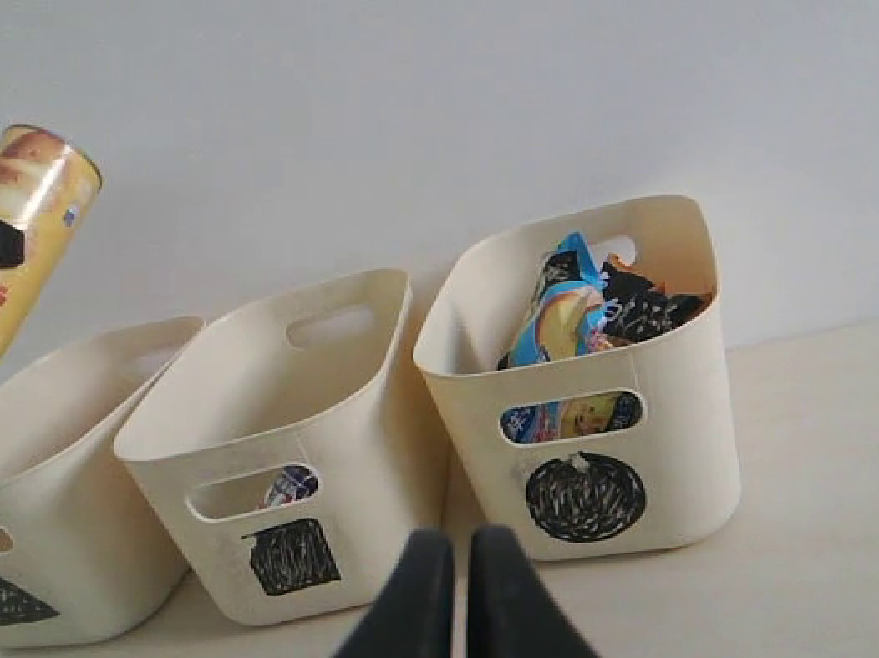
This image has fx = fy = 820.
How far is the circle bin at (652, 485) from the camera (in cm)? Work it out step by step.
Actual span ≈ 15.8 cm
Edges: (445, 419), (724, 357)
Span in the image = √((724 − 445)² + (419 − 357)²) = 286 px
Distance from the camera = focal length × actual span ÷ span in the image = 820 × 15.8 ÷ 286 = 45.3 cm
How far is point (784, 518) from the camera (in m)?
0.480
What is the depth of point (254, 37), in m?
0.607
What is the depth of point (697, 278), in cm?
53.5
